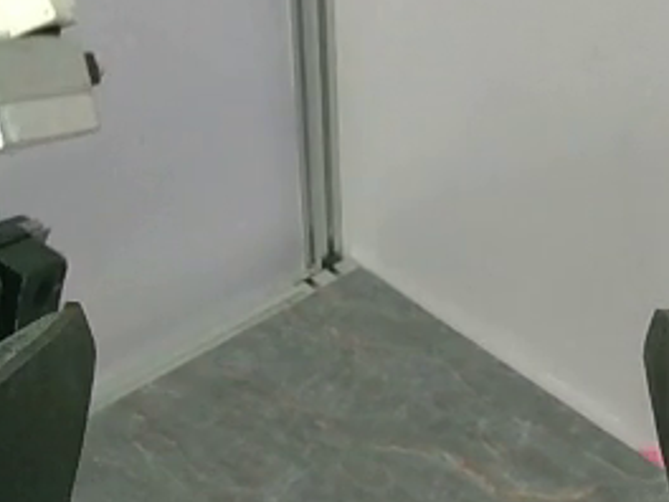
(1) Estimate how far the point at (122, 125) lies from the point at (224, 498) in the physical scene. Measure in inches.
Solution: 12.6 inches
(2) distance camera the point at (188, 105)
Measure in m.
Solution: 0.882 metres
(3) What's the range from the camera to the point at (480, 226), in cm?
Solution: 87.1 centimetres
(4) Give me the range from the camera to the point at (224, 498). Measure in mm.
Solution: 786 millimetres
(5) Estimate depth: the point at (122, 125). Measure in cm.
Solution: 84.9 centimetres
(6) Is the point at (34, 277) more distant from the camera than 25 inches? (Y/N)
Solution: N
